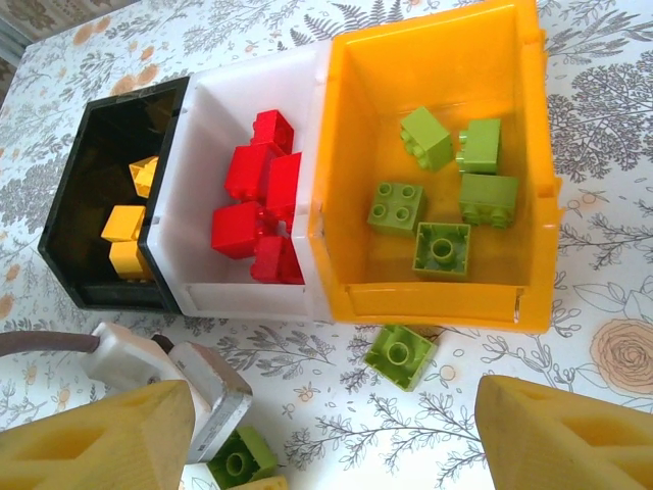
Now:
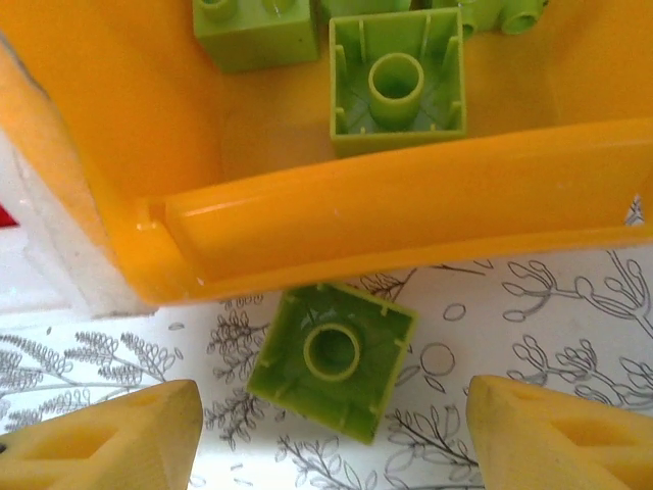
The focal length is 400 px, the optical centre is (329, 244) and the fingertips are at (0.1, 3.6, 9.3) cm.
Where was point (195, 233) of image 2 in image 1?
[357, 298]
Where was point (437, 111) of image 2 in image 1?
[456, 262]
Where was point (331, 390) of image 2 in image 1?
[395, 368]
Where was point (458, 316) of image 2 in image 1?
[460, 355]
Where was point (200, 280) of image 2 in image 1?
[354, 314]
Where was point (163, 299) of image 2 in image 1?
[339, 319]
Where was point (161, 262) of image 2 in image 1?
[343, 305]
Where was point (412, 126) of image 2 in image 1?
[445, 268]
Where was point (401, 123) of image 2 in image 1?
[441, 265]
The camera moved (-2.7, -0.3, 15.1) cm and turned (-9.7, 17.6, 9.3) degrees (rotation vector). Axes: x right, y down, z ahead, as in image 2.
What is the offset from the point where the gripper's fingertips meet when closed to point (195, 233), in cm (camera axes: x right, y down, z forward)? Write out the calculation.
Match in image 1: (357, 298)
Lens distortion: small
Without the rotation = (357, 298) rotated by (9.7, -17.6, -9.3) degrees = (236, 235)
Shift in x = 236 - 195 = 41 px
Pixels from centre = 236 - 329 = -93 px
Depth = (focal length · move right - pixels from centre · move ahead) / shift = (400 · (-2.7) - (-93) · 15.1) / 41 = (-1080 - (-1404.3)) / 41 = 324.3 / 41 = 7.9 cm
Right of the camera = (x - centre x) · depth / focal length = (195 - 329) · 7.9 / 400 = -2.6 cm
Down from the camera = (y - centre y) · depth / focal length = (233 - 244) · 7.9 / 400 = -0.2 cm
Offset = (right, down, depth) - fingertips = (-2.6, -0.2, 7.9) - (0.1, 3.6, 9.3) = (-2.7, -3.8, -1.4) cm
Is that point where the fingertips would close? no
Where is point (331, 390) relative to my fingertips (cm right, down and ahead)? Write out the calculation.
Match in image 1: (395, 368)
Lens distortion: small
Without the rotation = (395, 368) rotated by (9.7, -17.6, -9.3) degrees = (284, 294)
Shift in y = 294 - 390 = -96 px
Pixels from centre = 294 - 244 = 50 px
Depth = (focal length · move down - pixels from centre · move ahead) / shift = (400 · (-0.3) - 50 · 15.1) / (-96) = (-120 - 755) / (-96) = -875 / (-96) = 9.1 cm
Right of the camera = (x - centre x) · depth / focal length = (331 - 329) · 9.1 / 400 = 0.0 cm
Down from the camera = (y - centre y) · depth / focal length = (390 - 244) · 9.1 / 400 = 3.3 cm
Offset = (right, down, depth) - fingertips = (0.0, 3.3, 9.1) - (0.1, 3.6, 9.3) = (-0.1, -0.3, -0.2) cm
Is that point where the fingertips would close? yes
